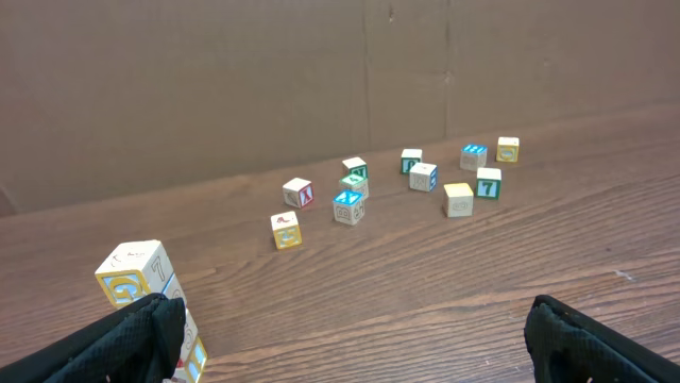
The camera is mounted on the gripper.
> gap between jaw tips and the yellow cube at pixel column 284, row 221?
about 32.2 cm
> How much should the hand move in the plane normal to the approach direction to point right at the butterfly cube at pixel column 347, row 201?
0.8 cm right, then 13.0 cm down
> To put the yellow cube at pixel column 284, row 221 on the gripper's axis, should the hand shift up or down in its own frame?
down
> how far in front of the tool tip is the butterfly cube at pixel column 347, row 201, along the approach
about 31.5 cm
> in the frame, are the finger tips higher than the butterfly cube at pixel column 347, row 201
no
